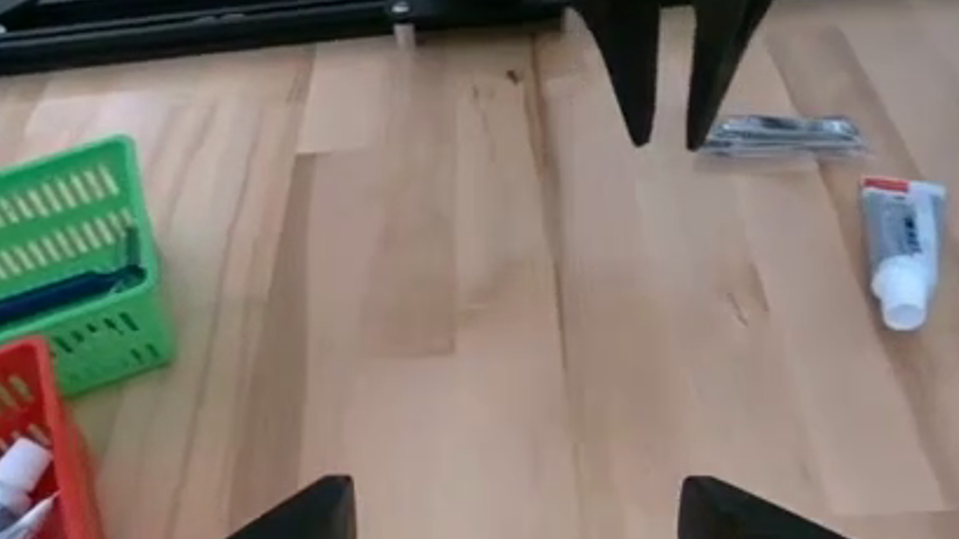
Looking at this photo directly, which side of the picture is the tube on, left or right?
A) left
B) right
B) right
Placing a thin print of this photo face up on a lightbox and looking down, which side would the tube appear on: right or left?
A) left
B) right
B) right
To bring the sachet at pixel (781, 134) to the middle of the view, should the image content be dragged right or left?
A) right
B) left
B) left
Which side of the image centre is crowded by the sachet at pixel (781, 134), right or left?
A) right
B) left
A) right
